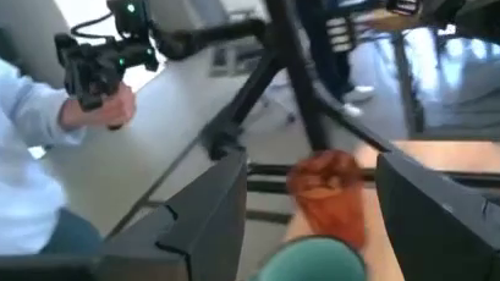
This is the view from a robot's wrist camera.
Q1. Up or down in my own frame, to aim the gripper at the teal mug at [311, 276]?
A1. down

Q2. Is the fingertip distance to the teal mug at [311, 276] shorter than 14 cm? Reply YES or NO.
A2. NO

